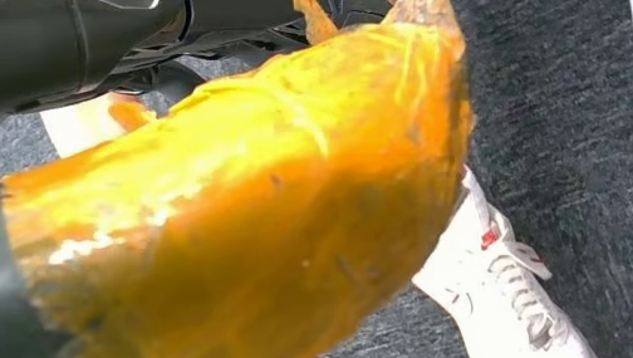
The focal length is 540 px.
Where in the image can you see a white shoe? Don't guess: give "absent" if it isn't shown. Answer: column 523, row 327
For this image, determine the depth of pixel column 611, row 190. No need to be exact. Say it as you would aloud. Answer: fifty-six centimetres
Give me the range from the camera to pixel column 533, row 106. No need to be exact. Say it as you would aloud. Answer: sixty-one centimetres
